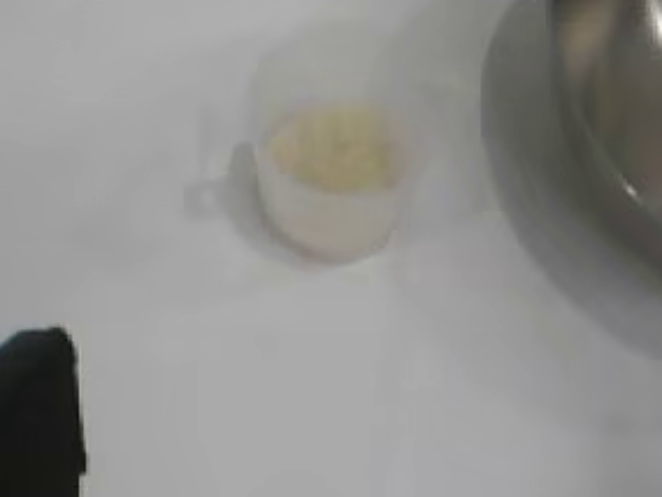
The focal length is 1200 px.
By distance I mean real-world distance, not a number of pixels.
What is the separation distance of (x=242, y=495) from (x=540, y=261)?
14.8 cm

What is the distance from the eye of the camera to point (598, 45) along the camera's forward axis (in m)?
0.504

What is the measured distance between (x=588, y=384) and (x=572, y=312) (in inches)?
1.15

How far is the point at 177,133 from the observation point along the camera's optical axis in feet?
1.615

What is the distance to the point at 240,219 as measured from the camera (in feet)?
1.572

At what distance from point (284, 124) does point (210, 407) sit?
12.2 cm

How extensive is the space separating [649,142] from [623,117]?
0.050ft

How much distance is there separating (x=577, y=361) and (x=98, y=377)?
18.0 centimetres

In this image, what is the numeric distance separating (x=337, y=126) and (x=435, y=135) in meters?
0.041

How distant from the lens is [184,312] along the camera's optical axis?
462mm

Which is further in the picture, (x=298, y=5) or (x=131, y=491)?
(x=298, y=5)

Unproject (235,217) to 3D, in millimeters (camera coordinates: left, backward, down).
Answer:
(38, -480, -13)

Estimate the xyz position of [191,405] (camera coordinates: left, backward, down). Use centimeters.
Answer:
(5.1, -44.8, 5.7)

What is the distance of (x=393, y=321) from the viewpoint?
467 millimetres

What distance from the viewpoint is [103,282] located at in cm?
46.4

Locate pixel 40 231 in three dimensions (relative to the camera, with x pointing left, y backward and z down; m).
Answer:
(0.112, -0.471, -0.007)

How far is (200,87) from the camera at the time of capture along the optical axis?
50.2 centimetres

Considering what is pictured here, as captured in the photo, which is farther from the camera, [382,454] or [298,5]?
[298,5]

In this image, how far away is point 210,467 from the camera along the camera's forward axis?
439 mm

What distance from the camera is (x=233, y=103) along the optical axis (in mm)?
500
